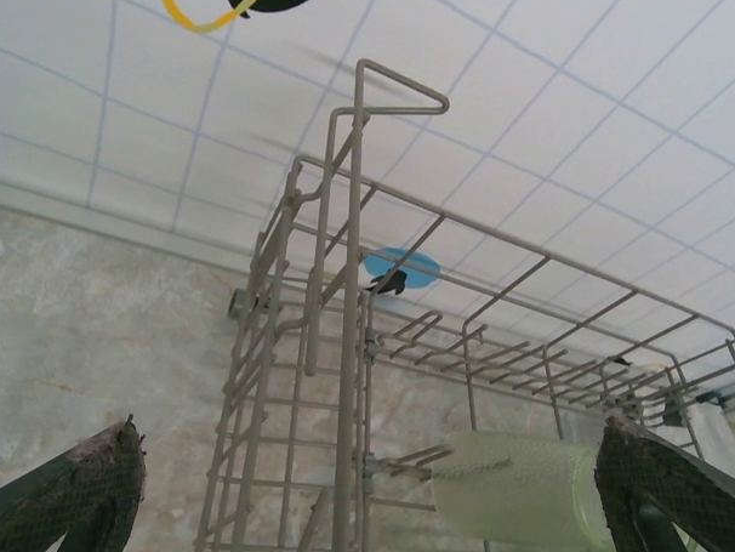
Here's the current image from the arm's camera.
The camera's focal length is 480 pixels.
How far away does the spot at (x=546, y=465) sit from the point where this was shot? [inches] Roughly 12 inches from the viewpoint.
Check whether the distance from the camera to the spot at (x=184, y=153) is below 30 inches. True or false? true
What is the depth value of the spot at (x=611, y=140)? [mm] I'd say 390 millimetres.
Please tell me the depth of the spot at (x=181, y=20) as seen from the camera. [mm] The depth is 310 millimetres.
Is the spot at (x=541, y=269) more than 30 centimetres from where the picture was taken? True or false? true
